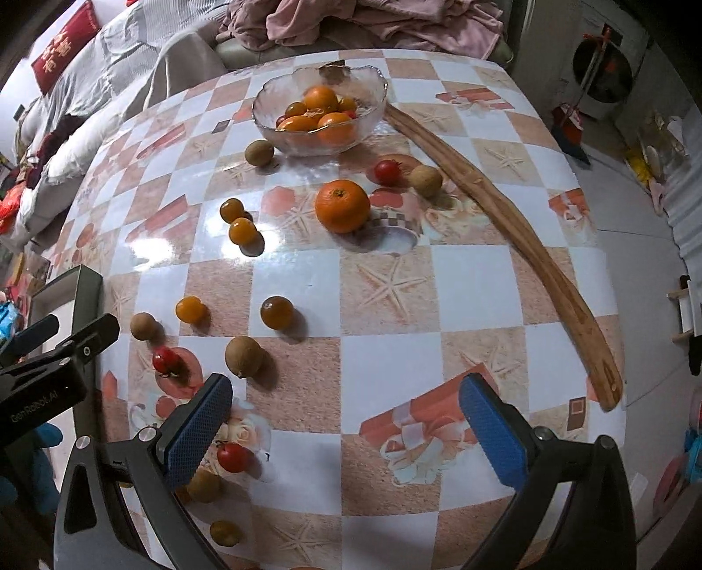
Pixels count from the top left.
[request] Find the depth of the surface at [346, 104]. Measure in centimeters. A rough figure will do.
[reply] 22 cm
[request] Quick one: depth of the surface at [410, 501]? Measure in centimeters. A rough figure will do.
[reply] 14 cm
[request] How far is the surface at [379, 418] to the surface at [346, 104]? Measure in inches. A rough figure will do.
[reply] 11 in
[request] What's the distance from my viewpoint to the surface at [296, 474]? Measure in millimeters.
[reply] 150 mm
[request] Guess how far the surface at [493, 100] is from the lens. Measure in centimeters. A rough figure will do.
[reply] 23 cm
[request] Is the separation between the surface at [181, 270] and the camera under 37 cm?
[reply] Yes
